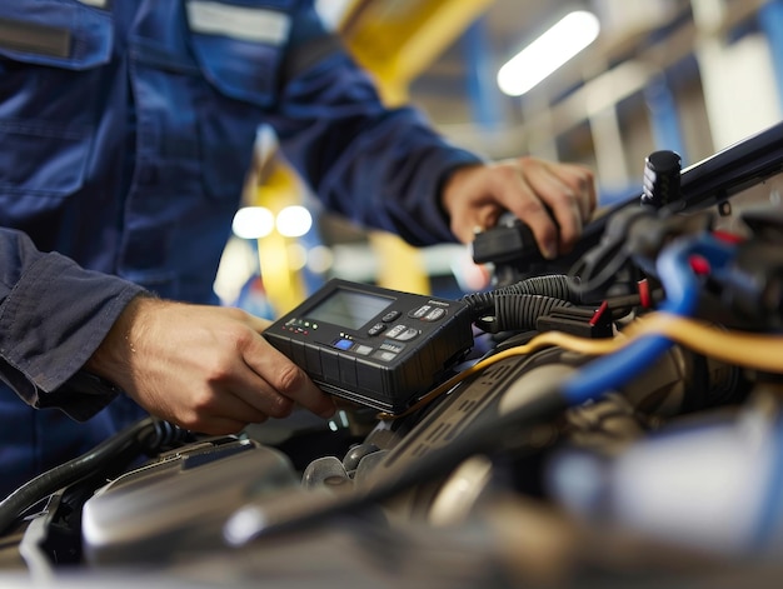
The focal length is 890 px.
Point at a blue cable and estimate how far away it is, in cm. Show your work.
Position in the image: (653, 343)
Endpoints: (579, 404), (716, 239)
Apparent size = sqrt((716 - 579)**2 + (404 - 239)**2) = 214 px
True size ~ 13.4 cm
Distance = focal length * true size / apparent size = 890 * 13.4 / 214 = 55.7 cm
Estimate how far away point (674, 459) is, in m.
0.510
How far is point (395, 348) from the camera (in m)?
0.775
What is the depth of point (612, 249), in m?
0.631
